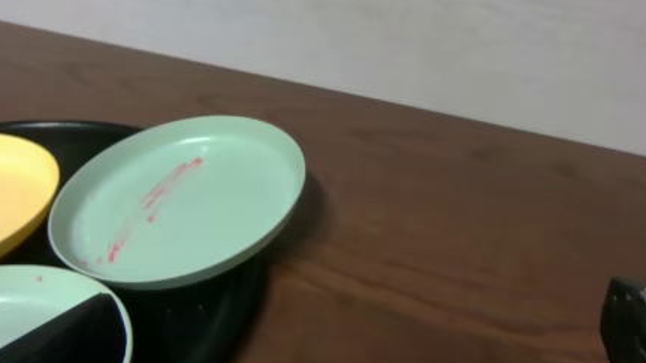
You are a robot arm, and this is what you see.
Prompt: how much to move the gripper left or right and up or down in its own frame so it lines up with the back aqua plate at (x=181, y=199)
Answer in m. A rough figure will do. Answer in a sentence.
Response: In gripper coordinates, pointing the fingers straight at the back aqua plate at (x=181, y=199) calls for a shift of 0.13m to the left and 0.12m down.

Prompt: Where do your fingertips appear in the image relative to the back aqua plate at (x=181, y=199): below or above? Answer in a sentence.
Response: The fingertips appear below the back aqua plate at (x=181, y=199) in the image.

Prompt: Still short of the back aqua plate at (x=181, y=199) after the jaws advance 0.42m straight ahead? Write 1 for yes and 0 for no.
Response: 0

